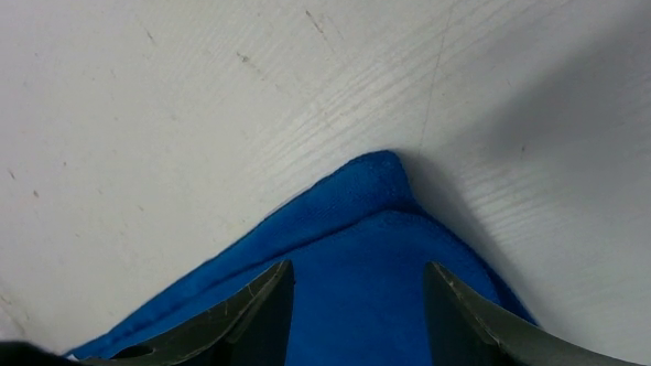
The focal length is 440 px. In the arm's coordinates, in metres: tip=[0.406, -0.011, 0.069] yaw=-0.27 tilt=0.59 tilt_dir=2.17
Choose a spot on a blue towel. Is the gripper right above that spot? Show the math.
Blue towel: pixel (358, 239)
Where the gripper would land: (408, 213)
Gap right in the picture ≈ -0.027 m
Gap up in the picture ≈ -0.023 m
Picture right, in the arm's axes = (cos(yaw), sin(yaw)) = (cos(-0.27), sin(-0.27)) = (0.964, -0.267)
Picture up, in the arm's axes = (-sin(yaw), cos(yaw)) = (0.267, 0.964)
Move = gap right * picture right + gap up * picture up = -0.027 * (0.964, -0.267) + (-0.023) * (0.267, 0.964) = (-0.032, -0.015) m
Goal = tip + move = (0.406, -0.011) + (-0.032, -0.015) = (0.374, -0.026) m
Length of the move = sqrt((-0.032)^2 + (-0.015)^2) = 0.035 m
Lined up (within 0.02 m)? 0.035 >= 0.02, so no
